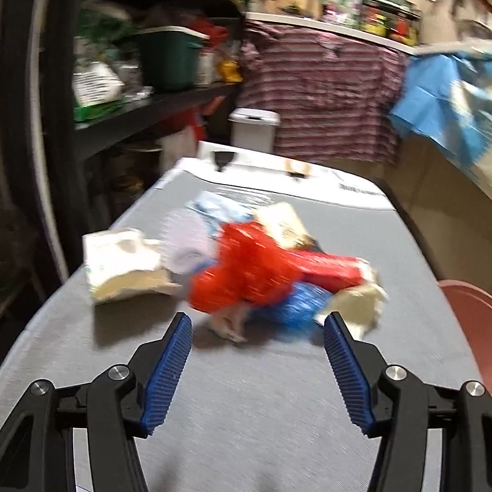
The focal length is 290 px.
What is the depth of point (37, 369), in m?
0.179
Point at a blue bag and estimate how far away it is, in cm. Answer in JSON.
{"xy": [301, 305], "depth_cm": 26.9}
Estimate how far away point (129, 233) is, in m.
0.306
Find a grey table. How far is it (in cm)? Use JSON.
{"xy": [259, 430], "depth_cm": 18.4}
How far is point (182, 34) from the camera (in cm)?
51.3
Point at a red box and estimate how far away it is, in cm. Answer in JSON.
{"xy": [329, 268], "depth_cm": 31.7}
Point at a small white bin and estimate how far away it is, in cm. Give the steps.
Position in the image: (254, 129)
Edge pixels: (231, 124), (276, 134)
Apparent size = √((276 − 231)² + (134 − 124)²) = 46 px
True size ≈ 18.9 cm
Distance = focal length × true size ÷ apparent size = 290 × 18.9 ÷ 46 = 119.2 cm
